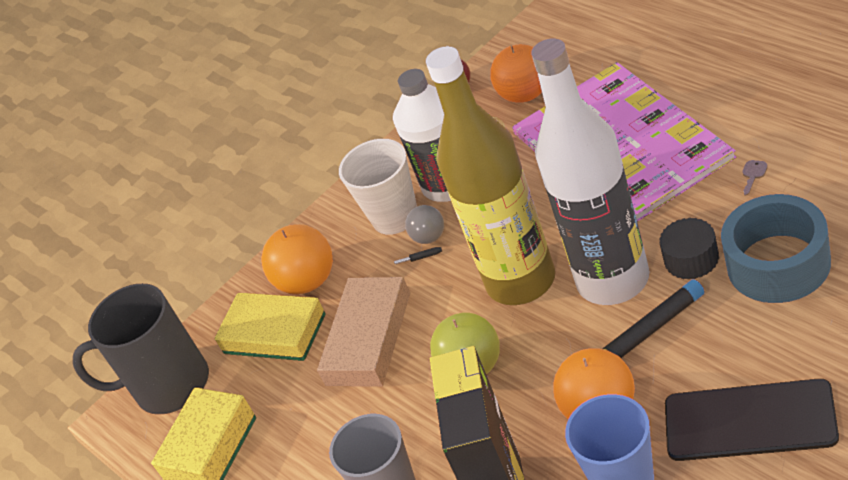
Operator: Which one's further back, the point at <291, 209> or the cap at <689, 248>?
Robot: The point at <291, 209>.
Operator: distance from camera to the box at <364, 332>, in cm? Roughly is fine.
Robot: Approximately 139 centimeters.
Operator: Need depth of the cup at <387, 195> from the camera. I need it in cm. Roughly is fine.
Robot: Approximately 146 centimeters.
Operator: Tell me the distance between the camera and the point at <651, 396>. I need it in cm. Roughly is fine.
Robot: Approximately 126 centimeters.
Operator: The point at <150, 315> is how far from the camera, in cm? Roughly is fine.
Robot: Approximately 144 centimeters.
Operator: Checking: how far is the point at <785, 216> from my camera right now, in cm? Roughly is fine.
Robot: Approximately 133 centimeters.
Operator: Compared to the point at <581, 193>, how much farther from the lens is the point at <168, 11>, in cm? Roughly is fine.
Robot: Approximately 205 centimeters.
